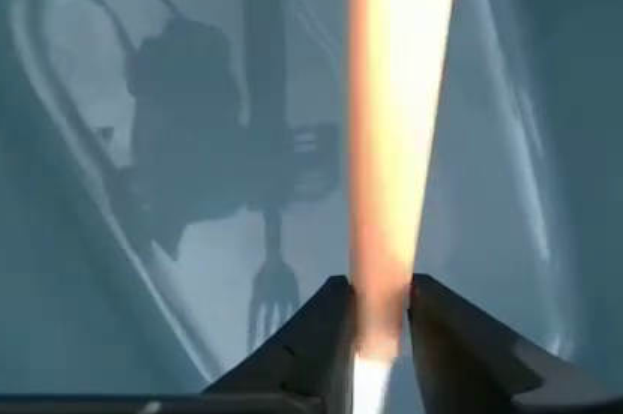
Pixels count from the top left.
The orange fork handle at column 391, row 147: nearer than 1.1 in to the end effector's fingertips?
No
